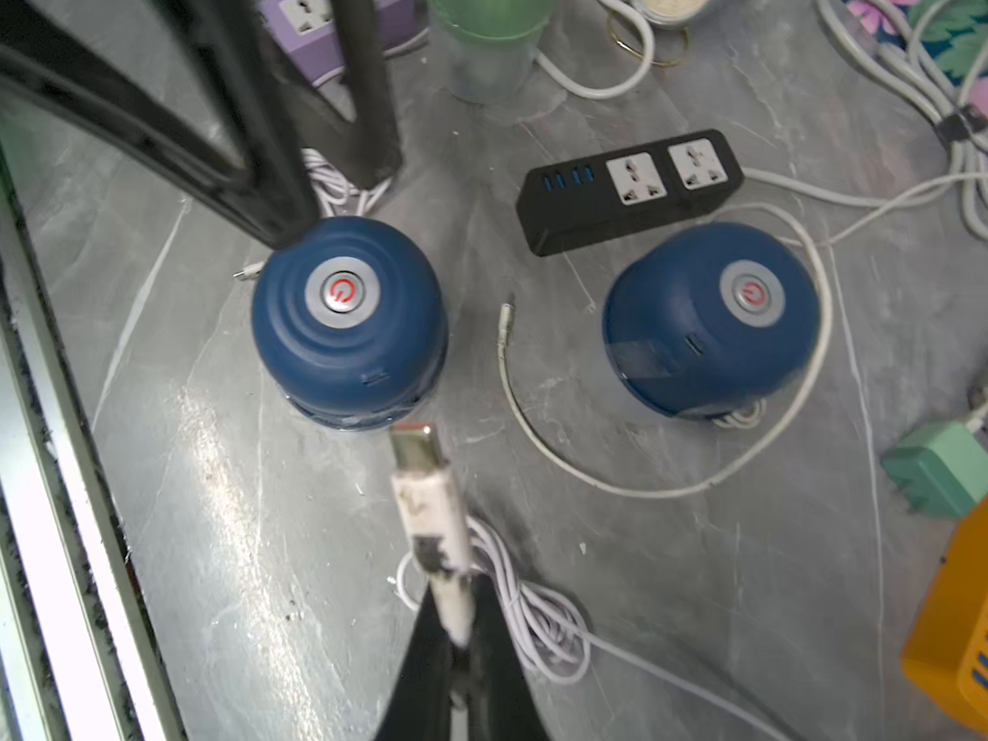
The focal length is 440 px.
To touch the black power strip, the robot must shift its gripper 11 centimetres right, 4 centimetres up and 26 centimetres forward.
